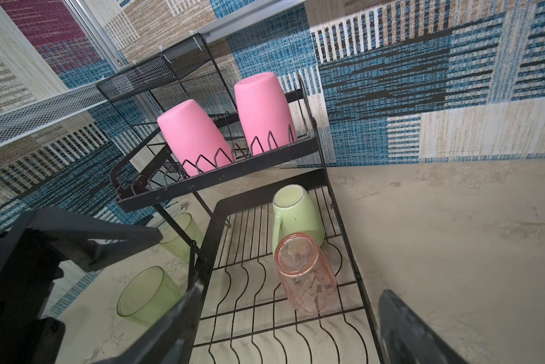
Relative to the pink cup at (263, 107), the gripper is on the right.
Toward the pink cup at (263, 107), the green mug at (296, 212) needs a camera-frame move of 4.6 cm left, 13.7 cm up and 6.7 cm back.
